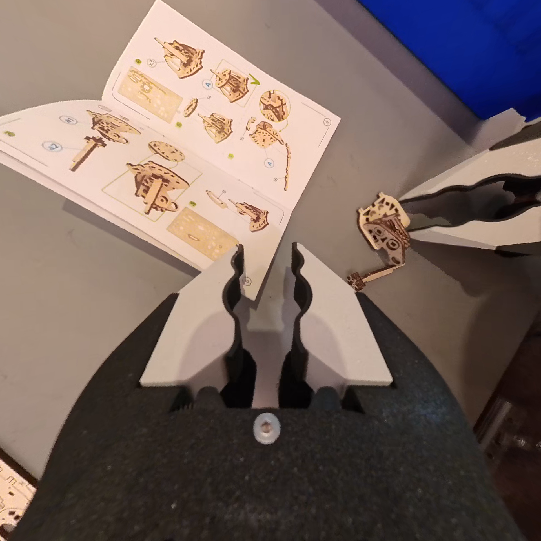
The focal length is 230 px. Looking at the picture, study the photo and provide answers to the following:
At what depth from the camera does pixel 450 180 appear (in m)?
0.178

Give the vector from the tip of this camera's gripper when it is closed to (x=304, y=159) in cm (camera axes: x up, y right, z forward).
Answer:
(8.0, 2.9, 4.1)

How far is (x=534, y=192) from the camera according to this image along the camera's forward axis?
17.7 centimetres

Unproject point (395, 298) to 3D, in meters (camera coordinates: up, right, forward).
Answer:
(-0.027, 0.119, 0.215)

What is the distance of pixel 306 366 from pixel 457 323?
0.236 meters

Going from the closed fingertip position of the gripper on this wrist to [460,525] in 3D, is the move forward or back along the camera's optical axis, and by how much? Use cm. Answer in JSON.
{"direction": "back", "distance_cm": 11.5}

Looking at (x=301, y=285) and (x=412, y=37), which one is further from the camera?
(x=412, y=37)

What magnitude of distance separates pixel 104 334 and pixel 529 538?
375mm

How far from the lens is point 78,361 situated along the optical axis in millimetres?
170

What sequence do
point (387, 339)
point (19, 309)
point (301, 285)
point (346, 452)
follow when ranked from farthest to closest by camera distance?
point (19, 309)
point (301, 285)
point (387, 339)
point (346, 452)

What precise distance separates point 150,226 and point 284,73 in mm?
173

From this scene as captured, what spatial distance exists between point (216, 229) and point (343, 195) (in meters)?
0.121

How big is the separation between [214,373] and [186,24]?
0.820ft

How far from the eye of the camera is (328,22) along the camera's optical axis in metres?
0.196

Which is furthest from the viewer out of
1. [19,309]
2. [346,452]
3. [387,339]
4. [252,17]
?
[252,17]

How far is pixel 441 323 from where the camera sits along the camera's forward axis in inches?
8.84

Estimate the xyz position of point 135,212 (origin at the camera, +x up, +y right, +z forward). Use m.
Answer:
(0.033, -0.077, 0.130)

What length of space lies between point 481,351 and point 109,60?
418 millimetres

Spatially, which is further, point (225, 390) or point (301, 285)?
point (225, 390)

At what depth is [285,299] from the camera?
197 mm

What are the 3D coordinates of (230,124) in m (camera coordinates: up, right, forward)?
(0.117, -0.032, 0.182)

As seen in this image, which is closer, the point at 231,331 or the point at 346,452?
the point at 346,452

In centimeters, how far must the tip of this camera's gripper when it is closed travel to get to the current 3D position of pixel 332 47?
19.3

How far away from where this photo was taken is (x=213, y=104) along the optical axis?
17.9 cm

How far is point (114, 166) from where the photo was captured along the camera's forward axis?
0.134m

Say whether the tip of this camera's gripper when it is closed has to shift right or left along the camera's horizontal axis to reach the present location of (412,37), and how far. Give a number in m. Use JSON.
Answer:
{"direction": "right", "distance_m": 0.124}

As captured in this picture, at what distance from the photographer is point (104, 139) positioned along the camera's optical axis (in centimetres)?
14.1
